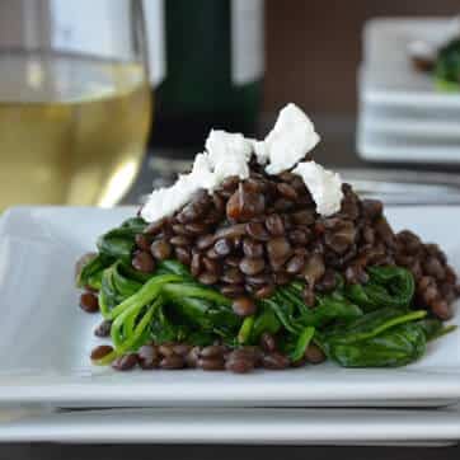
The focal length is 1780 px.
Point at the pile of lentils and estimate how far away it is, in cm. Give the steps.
Position in the image: (282, 253)
Edges: (80, 299), (439, 249)
Size in the image = √((439 − 80)² + (299 − 249)²) = 362 px
Physical size ≈ 9.7 cm
Depth = focal length × physical size / size in the image = 1780 × 9.7 / 362 = 47.7 cm
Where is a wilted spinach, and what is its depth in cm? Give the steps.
Position in the image: (282, 315)
Edges: (79, 282), (440, 333)
Size in the image = √((440 − 79)² + (333 − 282)²) = 365 px
Physical size ≈ 9.9 cm
Depth = focal length × physical size / size in the image = 1780 × 9.9 / 365 = 48.3 cm
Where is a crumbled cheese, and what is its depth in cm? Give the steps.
Position in the image: (238, 156)
Edges: (144, 205), (317, 144)
Size in the image = √((317 − 144)² + (205 − 144)²) = 183 px
Physical size ≈ 5.0 cm
Depth = focal length × physical size / size in the image = 1780 × 5.0 / 183 = 48.6 cm
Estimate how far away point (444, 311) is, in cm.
49.1
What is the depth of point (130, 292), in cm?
49.0
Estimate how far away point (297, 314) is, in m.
0.48
